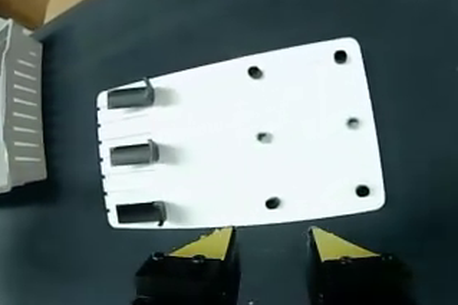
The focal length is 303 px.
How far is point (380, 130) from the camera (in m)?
0.26
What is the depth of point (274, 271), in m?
0.27
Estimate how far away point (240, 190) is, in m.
0.28
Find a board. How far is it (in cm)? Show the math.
Location: (281, 121)
Endpoints: (226, 61), (249, 225)
Span in the image = √((249 − 226)² + (225 − 61)²) = 166 px
True span ≈ 15.9 cm
Distance = focal length × true span ÷ span in the image = 303 × 15.9 ÷ 166 = 29.0 cm
